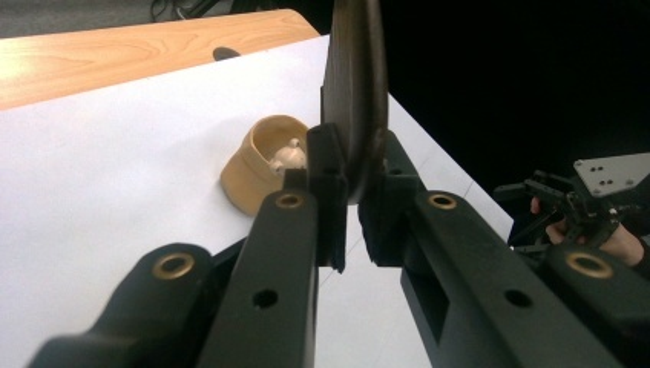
[INFO] the spot at (92, 278) or the spot at (351, 126) nearer camera: The spot at (351, 126).
[INFO] the spot at (361, 98) range from camera: 7.7 cm.
[INFO] farther item, the spot at (213, 293) vs the spot at (11, 253): The spot at (11, 253).
[INFO] straight-line distance the spot at (134, 49) to the spot at (361, 98): 43.7 cm.
[INFO] the spot at (134, 49) depth estimate: 40.9 cm.
[INFO] range to the spot at (105, 129): 31.6 cm.
[INFO] distance the spot at (92, 278) to the spot at (105, 129): 14.5 cm.
